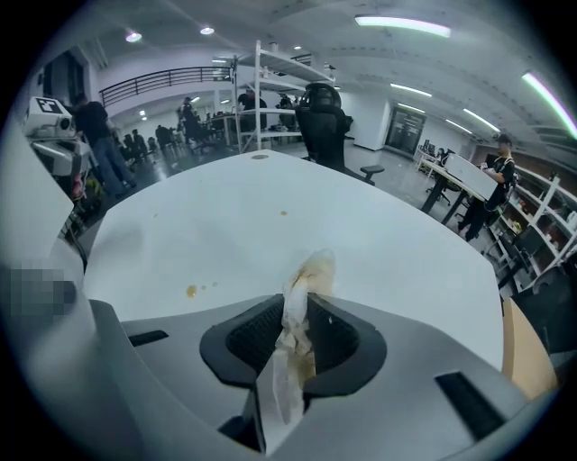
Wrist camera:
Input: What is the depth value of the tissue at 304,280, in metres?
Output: 0.112 metres
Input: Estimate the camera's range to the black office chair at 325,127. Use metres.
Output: 0.668 metres
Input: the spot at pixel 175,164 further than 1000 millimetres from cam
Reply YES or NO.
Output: YES
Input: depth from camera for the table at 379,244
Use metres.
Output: 0.168 metres
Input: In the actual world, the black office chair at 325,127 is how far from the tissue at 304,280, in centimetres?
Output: 85.7 centimetres
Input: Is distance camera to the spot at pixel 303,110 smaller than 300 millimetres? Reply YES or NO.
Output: NO
